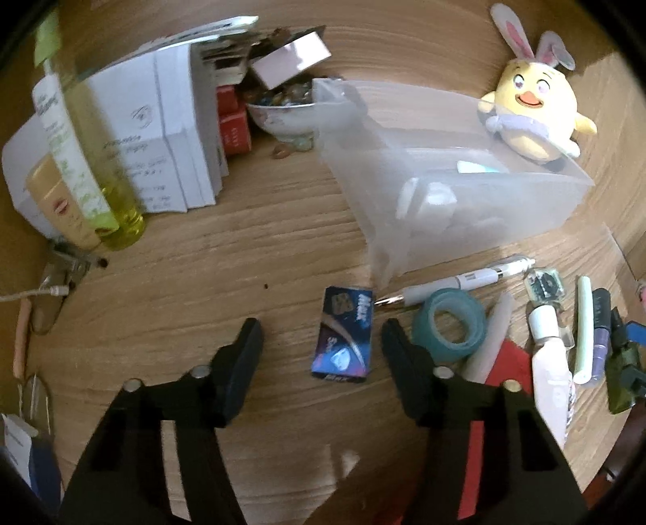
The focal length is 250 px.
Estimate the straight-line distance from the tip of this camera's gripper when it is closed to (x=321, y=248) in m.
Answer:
0.052

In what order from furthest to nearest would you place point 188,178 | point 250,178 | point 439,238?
1. point 250,178
2. point 188,178
3. point 439,238

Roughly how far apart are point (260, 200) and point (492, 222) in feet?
0.551

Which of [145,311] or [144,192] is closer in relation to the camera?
[145,311]

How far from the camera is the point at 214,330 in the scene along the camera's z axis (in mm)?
125

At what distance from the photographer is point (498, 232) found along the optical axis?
14.0 cm

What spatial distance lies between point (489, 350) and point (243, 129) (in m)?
0.247

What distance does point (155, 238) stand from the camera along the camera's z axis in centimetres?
16.6

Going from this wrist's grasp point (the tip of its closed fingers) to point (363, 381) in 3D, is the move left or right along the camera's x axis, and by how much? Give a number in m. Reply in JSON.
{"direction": "right", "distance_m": 0.020}

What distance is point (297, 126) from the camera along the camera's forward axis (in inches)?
8.41

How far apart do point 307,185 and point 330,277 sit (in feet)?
0.301

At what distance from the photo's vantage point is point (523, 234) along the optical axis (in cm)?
16.1

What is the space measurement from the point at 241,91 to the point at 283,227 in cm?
14.4

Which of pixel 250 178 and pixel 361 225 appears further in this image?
pixel 250 178

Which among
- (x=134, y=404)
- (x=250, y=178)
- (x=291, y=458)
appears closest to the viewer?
(x=134, y=404)

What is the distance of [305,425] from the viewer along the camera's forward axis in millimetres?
97

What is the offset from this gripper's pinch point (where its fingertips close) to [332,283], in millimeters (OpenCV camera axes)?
(6, -22, 14)

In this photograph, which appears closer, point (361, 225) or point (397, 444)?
point (397, 444)

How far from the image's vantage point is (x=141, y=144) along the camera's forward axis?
0.127 m

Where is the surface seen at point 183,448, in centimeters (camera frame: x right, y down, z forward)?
(-3.5, 4.7, 4.1)

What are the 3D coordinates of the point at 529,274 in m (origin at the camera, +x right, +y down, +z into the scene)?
(0.154, 0.010, 0.138)

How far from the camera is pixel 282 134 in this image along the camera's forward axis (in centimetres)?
22.8

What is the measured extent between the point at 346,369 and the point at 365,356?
0.011 metres

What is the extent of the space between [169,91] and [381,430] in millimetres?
222

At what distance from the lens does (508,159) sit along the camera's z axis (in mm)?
239

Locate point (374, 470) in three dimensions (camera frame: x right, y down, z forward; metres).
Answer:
(0.024, 0.097, 0.082)

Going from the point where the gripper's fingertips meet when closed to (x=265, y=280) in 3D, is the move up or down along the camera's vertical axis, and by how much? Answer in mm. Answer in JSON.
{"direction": "up", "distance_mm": 23}
